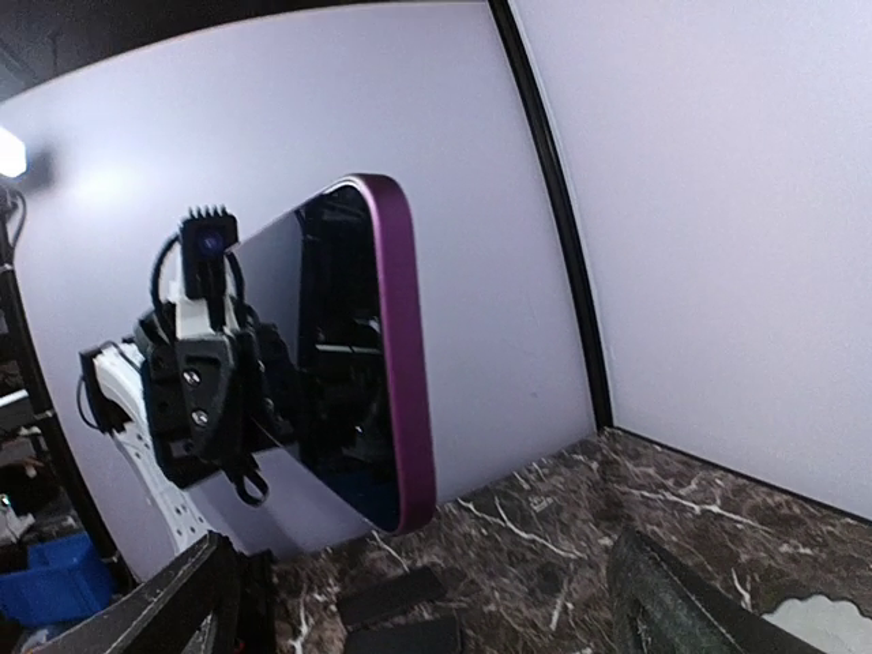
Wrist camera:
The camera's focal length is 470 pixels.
1. Can you confirm the purple phone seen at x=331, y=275 lies to the right of the end effector? Reply YES or NO.
NO
2. How far is the purple phone in front of your fingers, counting only the direction they point, in centimeters? No need to be exact. Don't use digits.
three centimetres
